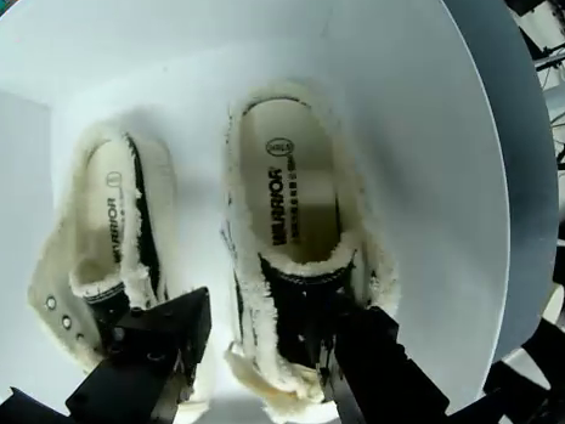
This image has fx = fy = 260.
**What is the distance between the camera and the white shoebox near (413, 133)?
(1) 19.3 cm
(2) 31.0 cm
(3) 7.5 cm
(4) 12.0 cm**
4

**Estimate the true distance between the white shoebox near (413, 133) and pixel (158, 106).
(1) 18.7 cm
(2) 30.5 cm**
1

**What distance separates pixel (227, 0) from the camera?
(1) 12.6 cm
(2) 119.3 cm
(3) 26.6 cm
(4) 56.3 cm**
1

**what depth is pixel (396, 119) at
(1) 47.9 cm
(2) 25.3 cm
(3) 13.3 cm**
3

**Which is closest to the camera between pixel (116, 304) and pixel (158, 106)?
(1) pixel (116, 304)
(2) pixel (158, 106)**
1

